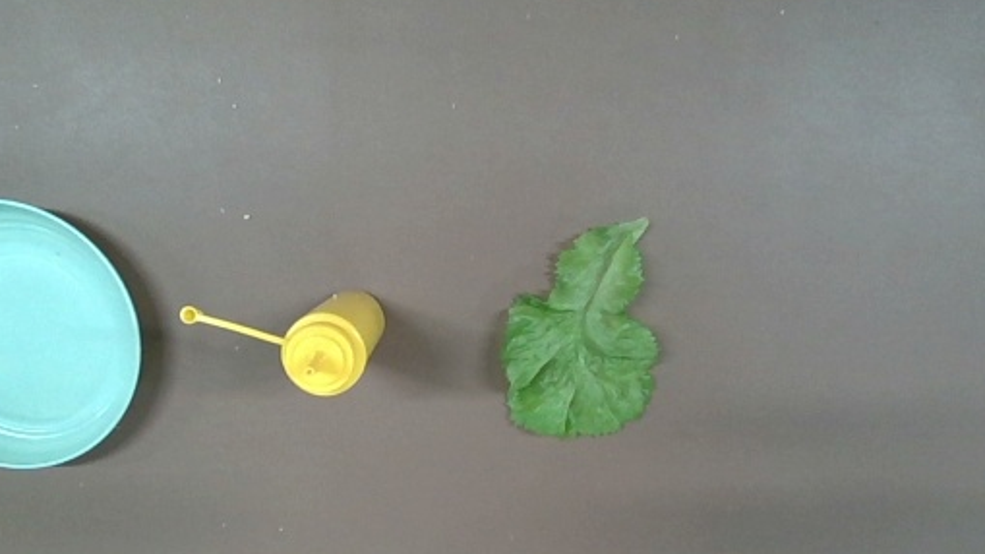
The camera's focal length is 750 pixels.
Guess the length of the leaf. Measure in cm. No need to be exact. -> about 14 centimetres
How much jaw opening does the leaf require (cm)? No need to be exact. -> about 10 centimetres
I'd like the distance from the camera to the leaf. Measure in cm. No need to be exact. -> about 55 centimetres
